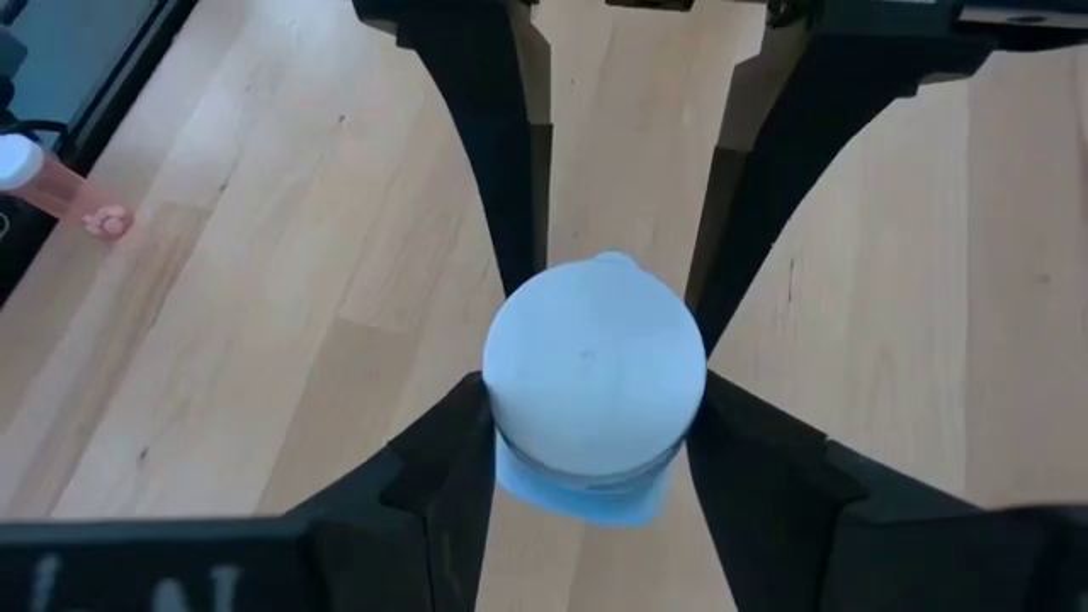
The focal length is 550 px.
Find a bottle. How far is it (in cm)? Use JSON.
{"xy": [39, 179], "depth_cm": 25.5}
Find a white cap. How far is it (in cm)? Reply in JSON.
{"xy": [595, 354], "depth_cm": 9.3}
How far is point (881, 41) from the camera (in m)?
0.08
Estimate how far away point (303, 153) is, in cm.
31.0
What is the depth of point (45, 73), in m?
0.35
